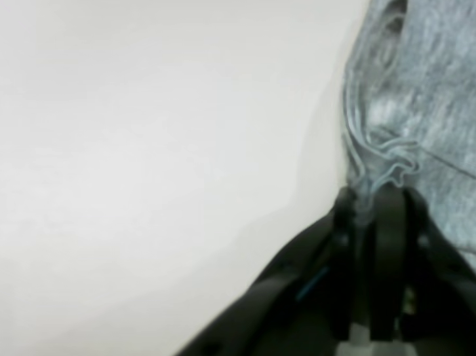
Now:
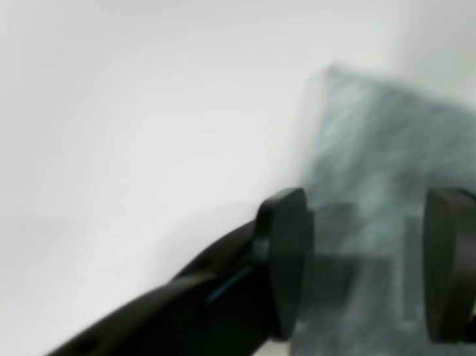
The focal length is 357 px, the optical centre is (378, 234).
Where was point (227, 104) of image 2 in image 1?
out of view
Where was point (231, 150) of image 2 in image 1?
out of view
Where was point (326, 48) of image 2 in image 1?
out of view
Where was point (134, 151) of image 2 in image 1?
out of view
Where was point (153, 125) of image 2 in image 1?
out of view
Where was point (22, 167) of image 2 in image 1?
out of view
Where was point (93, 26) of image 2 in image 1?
out of view
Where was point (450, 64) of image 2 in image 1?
out of view
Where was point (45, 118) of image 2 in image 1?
out of view
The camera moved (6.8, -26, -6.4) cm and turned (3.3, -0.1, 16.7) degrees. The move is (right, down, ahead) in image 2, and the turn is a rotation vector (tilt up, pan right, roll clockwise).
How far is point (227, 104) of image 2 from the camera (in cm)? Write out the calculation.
In image 1: out of view, so can't triangulate
Estimated depth: about 15.3 cm
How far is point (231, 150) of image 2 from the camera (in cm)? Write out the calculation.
In image 1: out of view, so can't triangulate
Estimated depth: about 15.4 cm
